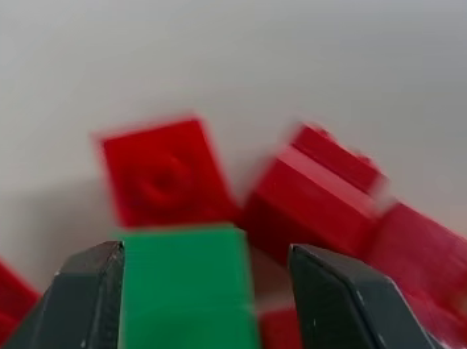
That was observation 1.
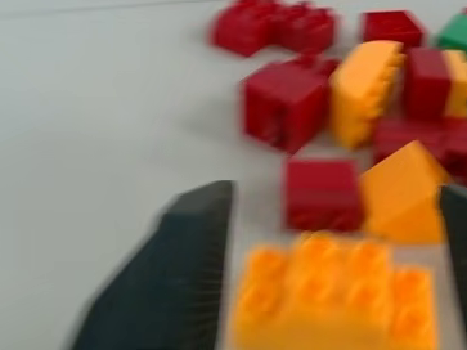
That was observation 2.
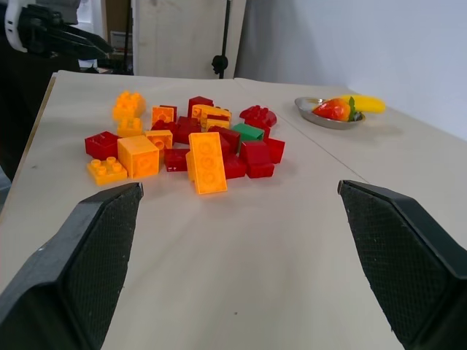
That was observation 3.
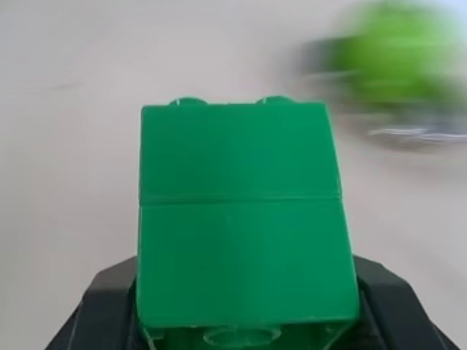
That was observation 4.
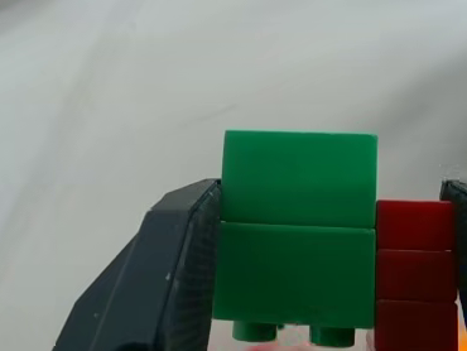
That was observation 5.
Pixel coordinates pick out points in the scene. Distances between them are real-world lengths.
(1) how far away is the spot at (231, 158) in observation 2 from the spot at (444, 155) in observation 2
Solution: roughly 9.7 cm
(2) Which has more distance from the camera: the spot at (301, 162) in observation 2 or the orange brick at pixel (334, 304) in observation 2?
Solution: the spot at (301, 162) in observation 2
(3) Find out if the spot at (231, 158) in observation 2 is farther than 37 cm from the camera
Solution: no
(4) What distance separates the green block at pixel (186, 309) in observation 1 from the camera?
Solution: roughly 12.5 cm
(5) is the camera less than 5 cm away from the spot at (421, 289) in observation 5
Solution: no
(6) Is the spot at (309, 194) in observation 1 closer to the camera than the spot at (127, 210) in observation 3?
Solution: no
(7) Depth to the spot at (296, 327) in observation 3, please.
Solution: roughly 18.9 cm
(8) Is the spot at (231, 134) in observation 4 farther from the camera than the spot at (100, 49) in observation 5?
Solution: no
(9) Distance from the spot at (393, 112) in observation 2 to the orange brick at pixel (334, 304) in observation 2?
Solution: roughly 13.9 cm
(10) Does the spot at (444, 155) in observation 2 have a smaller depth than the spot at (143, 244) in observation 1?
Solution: no
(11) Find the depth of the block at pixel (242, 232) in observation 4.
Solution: roughly 7.7 cm
